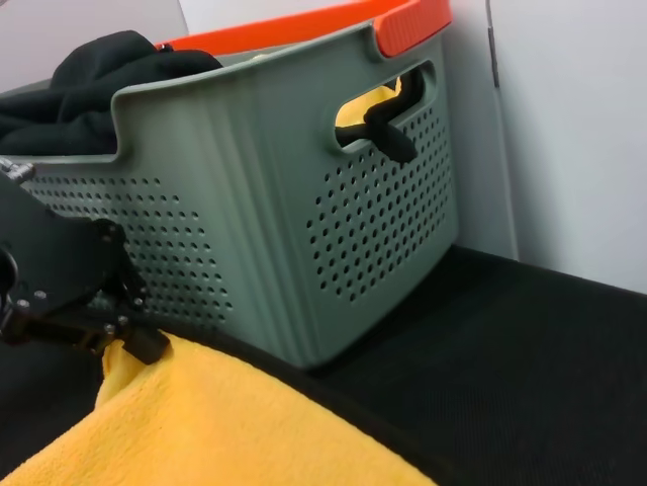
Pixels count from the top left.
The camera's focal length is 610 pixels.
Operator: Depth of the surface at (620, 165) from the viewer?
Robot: 42.8 cm
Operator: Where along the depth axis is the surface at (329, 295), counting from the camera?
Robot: 37.8 cm
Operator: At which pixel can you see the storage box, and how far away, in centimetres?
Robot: (302, 213), 34.7 cm
